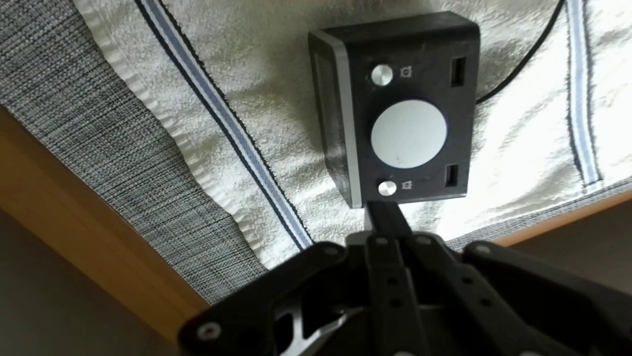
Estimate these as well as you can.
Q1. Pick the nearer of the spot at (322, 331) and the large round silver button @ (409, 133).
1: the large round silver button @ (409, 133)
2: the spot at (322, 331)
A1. 2

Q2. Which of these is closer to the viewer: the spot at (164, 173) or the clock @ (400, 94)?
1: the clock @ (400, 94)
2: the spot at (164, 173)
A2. 1

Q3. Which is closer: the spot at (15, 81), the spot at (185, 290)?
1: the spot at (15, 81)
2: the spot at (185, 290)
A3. 1

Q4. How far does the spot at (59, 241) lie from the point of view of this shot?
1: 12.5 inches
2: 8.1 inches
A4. 1

